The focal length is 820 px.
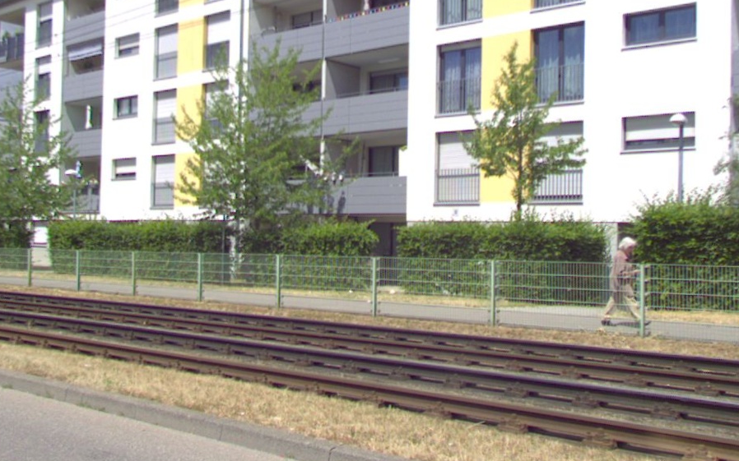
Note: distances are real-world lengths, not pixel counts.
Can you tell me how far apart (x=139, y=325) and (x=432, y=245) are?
28.1 ft

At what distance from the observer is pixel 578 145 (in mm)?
19702

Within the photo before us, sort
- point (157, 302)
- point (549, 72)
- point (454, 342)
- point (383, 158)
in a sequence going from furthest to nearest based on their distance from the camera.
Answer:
1. point (383, 158)
2. point (549, 72)
3. point (157, 302)
4. point (454, 342)

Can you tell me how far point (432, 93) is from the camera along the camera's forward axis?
26086mm

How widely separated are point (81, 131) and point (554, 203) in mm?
26452

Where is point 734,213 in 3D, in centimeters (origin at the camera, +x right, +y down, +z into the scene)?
(718, -34, 1672)

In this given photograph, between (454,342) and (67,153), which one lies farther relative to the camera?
(67,153)

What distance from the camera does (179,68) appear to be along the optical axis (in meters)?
33.9

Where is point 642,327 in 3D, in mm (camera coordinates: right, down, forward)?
(4174, 1451, 12984)

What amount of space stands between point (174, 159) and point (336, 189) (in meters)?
11.8

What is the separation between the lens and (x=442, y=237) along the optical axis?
20717mm

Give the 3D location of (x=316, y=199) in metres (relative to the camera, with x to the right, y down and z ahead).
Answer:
(-1.60, -0.90, 24.22)

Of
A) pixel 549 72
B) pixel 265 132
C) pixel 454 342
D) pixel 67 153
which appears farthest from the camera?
pixel 67 153

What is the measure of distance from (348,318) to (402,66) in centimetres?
1613

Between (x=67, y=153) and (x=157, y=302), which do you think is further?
(x=67, y=153)

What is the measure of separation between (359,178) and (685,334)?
19297 millimetres

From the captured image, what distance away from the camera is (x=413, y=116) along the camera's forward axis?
26.5m

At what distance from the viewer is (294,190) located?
25.6m

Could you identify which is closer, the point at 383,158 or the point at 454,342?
the point at 454,342

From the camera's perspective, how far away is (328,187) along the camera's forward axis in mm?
26212

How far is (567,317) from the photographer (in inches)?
582

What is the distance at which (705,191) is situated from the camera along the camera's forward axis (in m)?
21.1

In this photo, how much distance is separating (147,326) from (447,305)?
20.7ft
